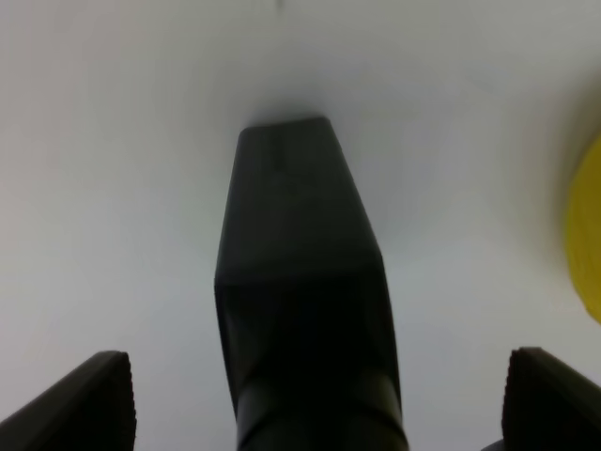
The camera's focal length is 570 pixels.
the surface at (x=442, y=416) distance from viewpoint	0.26 meters
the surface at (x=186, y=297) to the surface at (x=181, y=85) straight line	0.08 meters
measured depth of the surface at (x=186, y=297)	0.23 meters
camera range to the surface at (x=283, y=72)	0.20 meters
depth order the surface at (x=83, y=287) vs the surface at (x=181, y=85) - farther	the surface at (x=83, y=287)
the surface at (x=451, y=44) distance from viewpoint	0.20 meters
